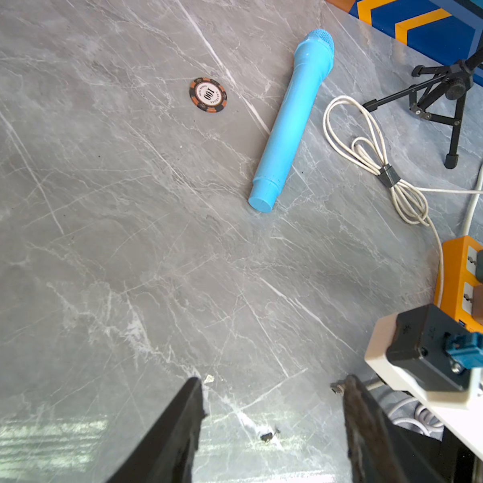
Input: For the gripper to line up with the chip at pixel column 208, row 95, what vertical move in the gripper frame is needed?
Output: I'd say 8.3 cm up.
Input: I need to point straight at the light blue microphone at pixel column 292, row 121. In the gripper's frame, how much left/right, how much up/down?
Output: In the gripper frame, pointing the fingers straight at the light blue microphone at pixel column 292, row 121 calls for a shift of 1.9 cm right and 6.0 cm up.
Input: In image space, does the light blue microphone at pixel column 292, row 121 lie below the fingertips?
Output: No.
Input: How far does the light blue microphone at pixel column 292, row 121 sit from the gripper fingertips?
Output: roughly 25.5 cm
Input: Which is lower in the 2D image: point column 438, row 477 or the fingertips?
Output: Point column 438, row 477 is lower in the 2D image.
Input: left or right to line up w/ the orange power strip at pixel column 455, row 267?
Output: right
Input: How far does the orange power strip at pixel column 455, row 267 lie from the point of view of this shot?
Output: The camera is 33.6 cm from the orange power strip at pixel column 455, row 267.
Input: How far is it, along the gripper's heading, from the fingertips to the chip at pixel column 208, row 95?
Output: Approximately 26.2 cm.
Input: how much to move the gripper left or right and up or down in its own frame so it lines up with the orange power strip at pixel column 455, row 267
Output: The sideways and vertical offset from the gripper's axis to the orange power strip at pixel column 455, row 267 is 22.5 cm right and 9.6 cm down.
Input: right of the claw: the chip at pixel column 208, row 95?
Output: No.
